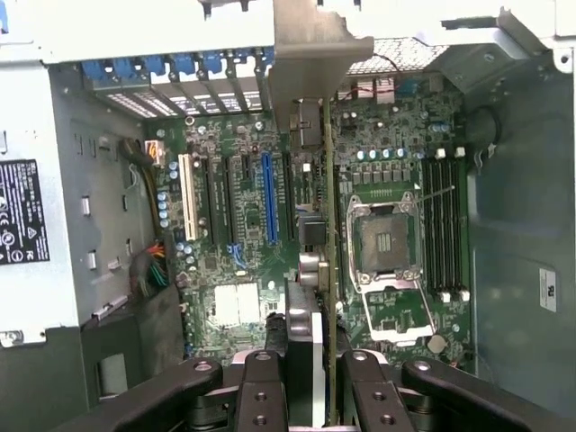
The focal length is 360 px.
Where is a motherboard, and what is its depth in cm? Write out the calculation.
Pixel: (240, 191)
Edges: (163, 231), (466, 219)
Size in pixels = sqrt((466 - 163)^2 + (231 - 219)^2) = 303 px
True size: about 31.7 cm
Distance from the camera = focal length * true size / size in pixels = 360 * 31.7 / 303 = 37.7 cm
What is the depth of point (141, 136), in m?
0.353
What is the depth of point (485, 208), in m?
0.343
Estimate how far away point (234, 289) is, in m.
0.369
